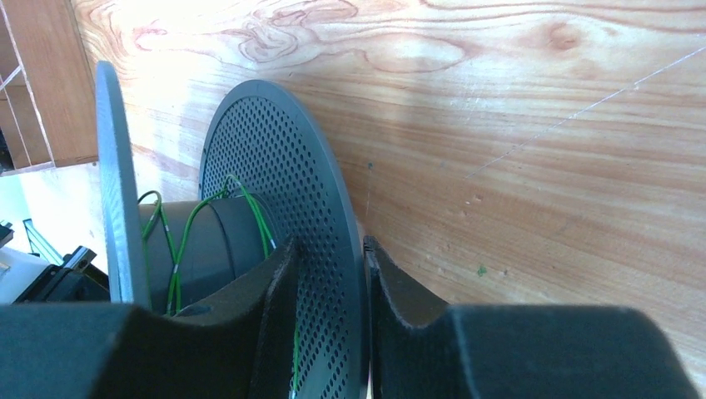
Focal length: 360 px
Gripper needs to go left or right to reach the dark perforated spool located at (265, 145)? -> Left.
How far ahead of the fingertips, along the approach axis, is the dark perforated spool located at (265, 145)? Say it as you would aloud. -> Five centimetres.
